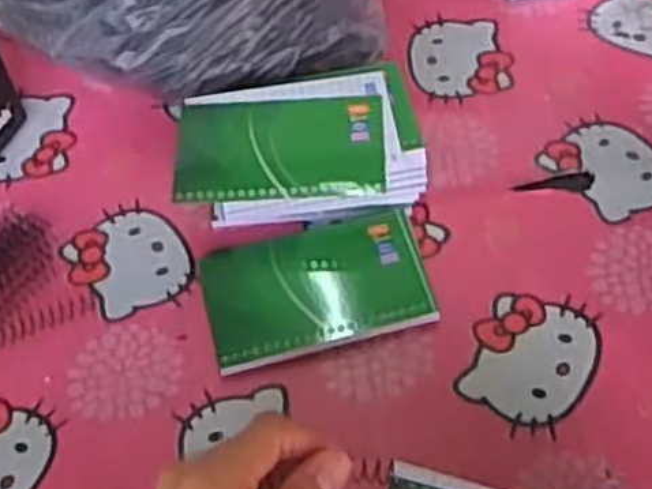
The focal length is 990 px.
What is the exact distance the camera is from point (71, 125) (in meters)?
0.72

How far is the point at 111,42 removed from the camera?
65.6 centimetres

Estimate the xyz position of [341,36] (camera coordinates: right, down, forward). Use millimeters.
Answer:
(11, -146, 685)

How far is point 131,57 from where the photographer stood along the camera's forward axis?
0.66 meters

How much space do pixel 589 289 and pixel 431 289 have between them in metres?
0.10

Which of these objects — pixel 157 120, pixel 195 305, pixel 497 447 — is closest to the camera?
pixel 497 447

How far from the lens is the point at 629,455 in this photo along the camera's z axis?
55.0 centimetres

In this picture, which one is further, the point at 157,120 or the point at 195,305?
the point at 157,120

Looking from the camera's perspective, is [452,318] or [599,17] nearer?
[452,318]

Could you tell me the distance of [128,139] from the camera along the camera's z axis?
0.70 m

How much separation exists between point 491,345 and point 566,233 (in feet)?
0.32

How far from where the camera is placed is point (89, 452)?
1.877 ft

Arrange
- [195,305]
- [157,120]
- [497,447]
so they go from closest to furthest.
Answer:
[497,447] → [195,305] → [157,120]

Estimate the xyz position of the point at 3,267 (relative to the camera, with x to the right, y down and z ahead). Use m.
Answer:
(-0.209, 0.015, 0.644)

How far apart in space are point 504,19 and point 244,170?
0.874 ft

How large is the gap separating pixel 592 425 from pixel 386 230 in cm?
17.0

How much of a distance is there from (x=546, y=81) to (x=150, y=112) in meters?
0.29

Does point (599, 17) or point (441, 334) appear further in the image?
point (599, 17)

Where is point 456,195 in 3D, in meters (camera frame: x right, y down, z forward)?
(0.086, -0.033, 0.655)

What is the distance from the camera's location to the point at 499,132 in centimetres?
68.7

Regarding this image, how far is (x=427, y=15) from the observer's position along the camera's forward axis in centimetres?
75.7

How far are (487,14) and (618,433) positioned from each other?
349 mm

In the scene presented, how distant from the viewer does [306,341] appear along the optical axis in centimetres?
60.0
